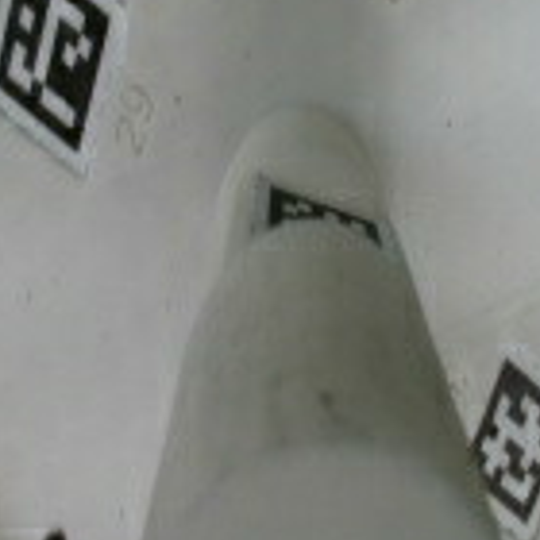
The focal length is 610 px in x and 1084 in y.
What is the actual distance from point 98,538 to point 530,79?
0.123 metres

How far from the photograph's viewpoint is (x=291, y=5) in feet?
0.439

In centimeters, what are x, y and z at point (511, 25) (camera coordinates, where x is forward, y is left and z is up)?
(13.3, -5.3, 3.0)

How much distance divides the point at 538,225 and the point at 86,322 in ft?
0.355

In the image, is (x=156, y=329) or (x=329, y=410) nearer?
(x=329, y=410)

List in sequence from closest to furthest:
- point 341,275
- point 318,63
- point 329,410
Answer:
1. point 329,410
2. point 341,275
3. point 318,63

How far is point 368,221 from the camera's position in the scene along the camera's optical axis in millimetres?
114

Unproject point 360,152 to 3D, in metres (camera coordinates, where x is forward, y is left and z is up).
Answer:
(0.139, -0.021, 0.015)

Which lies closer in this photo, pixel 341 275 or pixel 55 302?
pixel 341 275

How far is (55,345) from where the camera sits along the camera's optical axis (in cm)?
15.0

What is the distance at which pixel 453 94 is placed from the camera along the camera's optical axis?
13.7cm

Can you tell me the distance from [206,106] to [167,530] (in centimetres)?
9.0

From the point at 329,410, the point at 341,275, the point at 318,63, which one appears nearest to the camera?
the point at 329,410

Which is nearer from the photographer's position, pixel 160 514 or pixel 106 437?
pixel 160 514

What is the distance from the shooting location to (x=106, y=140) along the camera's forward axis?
140 millimetres

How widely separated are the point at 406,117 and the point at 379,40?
0.012 meters

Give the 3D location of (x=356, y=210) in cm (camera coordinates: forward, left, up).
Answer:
(11.7, -1.7, 0.7)

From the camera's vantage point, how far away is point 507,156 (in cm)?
13.9

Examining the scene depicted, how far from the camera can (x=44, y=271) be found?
0.146 metres

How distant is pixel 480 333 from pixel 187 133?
7.5 centimetres

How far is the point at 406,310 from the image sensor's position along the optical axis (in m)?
0.080

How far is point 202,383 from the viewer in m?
0.069

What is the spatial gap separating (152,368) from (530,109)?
95mm
